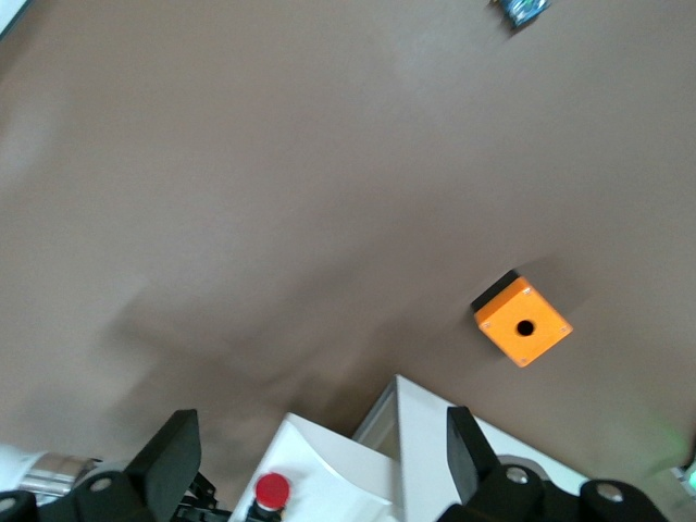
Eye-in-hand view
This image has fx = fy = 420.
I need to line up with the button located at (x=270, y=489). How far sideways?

Left: 0.071 metres.

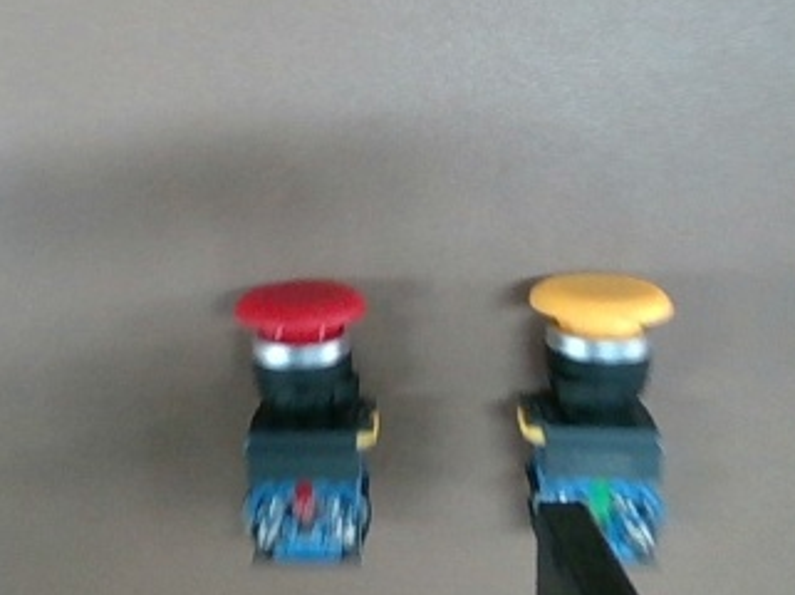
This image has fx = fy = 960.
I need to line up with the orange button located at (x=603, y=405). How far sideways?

Right: 0.090 metres.

